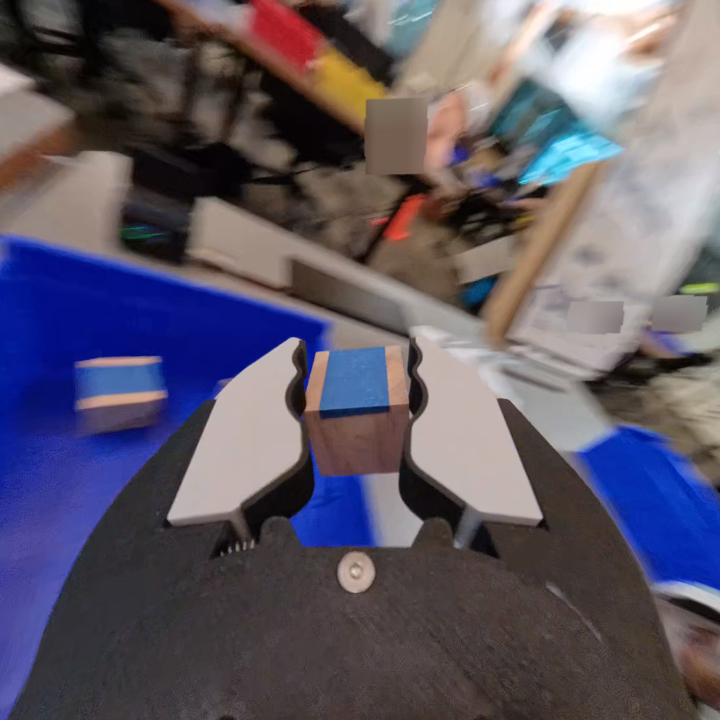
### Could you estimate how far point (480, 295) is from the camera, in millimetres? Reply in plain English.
From the viewpoint of this photo, point (480, 295) is 2931 millimetres away.

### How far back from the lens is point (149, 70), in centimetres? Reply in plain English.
In camera coordinates, point (149, 70) has a depth of 240.2 centimetres.

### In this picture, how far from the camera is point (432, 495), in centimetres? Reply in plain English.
Looking through the camera, point (432, 495) is about 6.8 centimetres away.

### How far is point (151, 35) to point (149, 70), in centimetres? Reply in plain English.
The 3D distance between point (151, 35) and point (149, 70) comes to 182.5 centimetres.

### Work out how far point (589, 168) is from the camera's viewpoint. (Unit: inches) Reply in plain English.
Point (589, 168) has a depth from the camera of 13.1 inches.

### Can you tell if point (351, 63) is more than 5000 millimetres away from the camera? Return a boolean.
False

